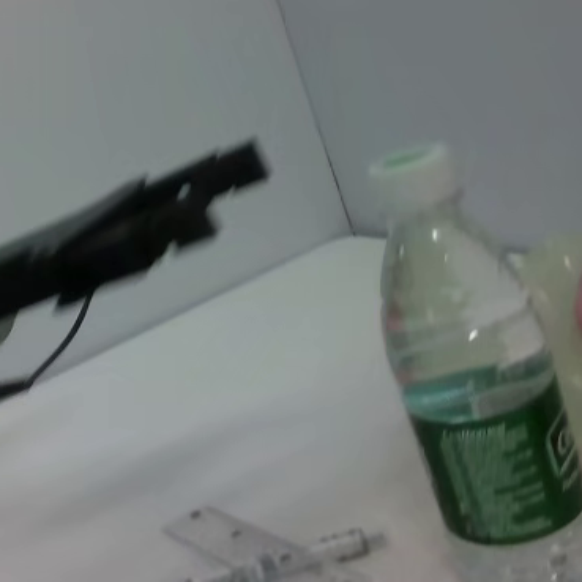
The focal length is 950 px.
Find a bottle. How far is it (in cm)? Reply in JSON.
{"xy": [486, 432], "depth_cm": 35.6}
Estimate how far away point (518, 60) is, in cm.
66.5
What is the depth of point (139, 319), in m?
0.897
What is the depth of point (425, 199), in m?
0.353
